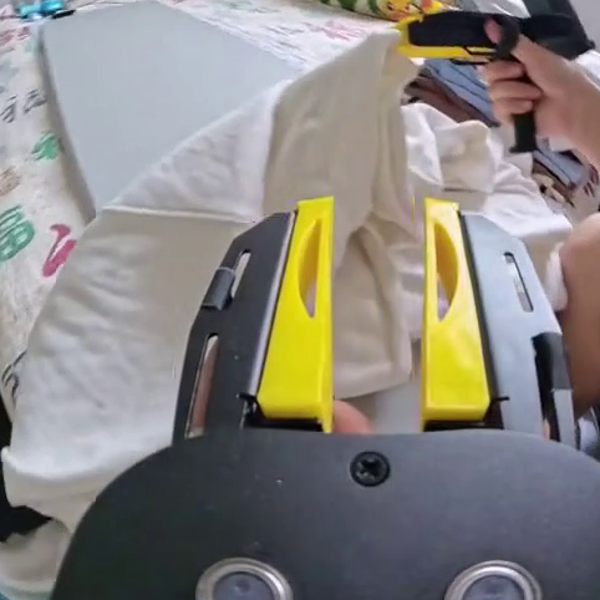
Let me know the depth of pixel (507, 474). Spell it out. five centimetres
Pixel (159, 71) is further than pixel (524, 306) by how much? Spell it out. forty-nine centimetres
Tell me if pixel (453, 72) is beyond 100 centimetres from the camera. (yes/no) no
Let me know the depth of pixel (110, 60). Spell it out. sixty centimetres
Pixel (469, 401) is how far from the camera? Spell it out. six centimetres
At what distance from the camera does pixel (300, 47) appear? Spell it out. seventy-three centimetres
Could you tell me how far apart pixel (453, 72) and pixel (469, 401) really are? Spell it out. sixty-eight centimetres
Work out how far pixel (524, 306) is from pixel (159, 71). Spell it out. seventy-three centimetres
